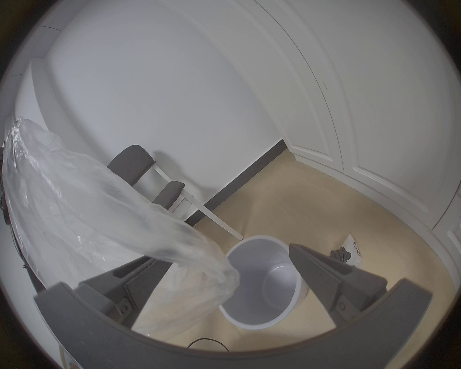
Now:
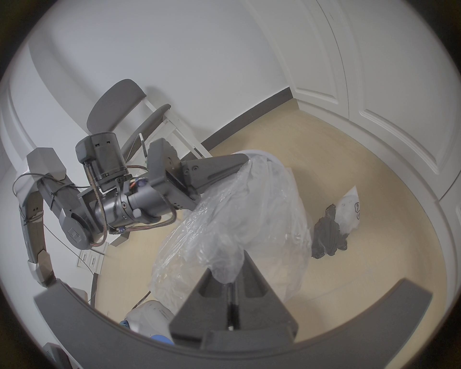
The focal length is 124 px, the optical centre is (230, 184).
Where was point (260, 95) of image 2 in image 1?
[259, 151]
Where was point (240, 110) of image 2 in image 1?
[242, 167]
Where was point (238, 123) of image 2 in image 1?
[241, 178]
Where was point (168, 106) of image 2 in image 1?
[183, 184]
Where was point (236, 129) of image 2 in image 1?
[240, 184]
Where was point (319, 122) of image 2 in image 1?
[316, 173]
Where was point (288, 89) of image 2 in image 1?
[283, 141]
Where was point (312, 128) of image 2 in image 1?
[310, 180]
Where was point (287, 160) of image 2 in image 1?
[293, 217]
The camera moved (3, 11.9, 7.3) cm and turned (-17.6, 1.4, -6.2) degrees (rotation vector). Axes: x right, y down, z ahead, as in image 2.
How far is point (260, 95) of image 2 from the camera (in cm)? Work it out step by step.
Same point in image 1: (259, 151)
Lens distortion: too large to triangulate
Estimated depth ≈ 73.7 cm
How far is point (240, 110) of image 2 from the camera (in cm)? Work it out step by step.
Same point in image 1: (242, 167)
Lens distortion: too large to triangulate
Estimated depth ≈ 79.7 cm
